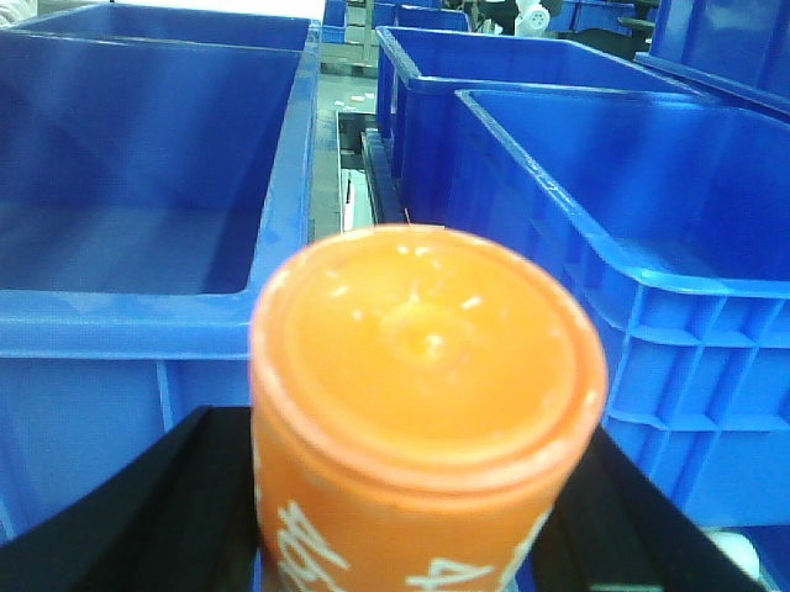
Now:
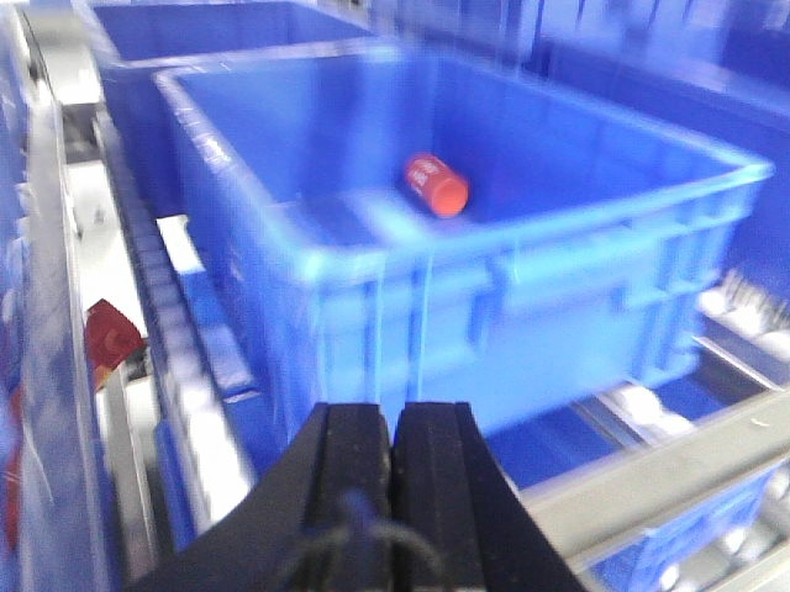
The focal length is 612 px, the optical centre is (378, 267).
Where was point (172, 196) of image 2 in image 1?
[432, 206]
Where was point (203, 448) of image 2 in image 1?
hidden
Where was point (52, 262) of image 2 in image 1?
hidden
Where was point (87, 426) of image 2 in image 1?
hidden
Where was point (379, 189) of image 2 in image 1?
[635, 239]
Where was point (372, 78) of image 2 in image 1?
[659, 122]
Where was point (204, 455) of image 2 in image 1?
hidden
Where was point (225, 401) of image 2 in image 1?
hidden
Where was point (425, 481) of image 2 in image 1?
on the gripper
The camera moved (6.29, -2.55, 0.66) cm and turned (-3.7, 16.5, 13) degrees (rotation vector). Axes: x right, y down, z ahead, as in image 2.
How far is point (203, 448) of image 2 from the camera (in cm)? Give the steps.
Match in image 1: hidden, so can't triangulate
Depth ≈ 38.7 cm
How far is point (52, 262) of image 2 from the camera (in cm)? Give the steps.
Match in image 1: hidden, so can't triangulate
Depth ≈ 50.8 cm
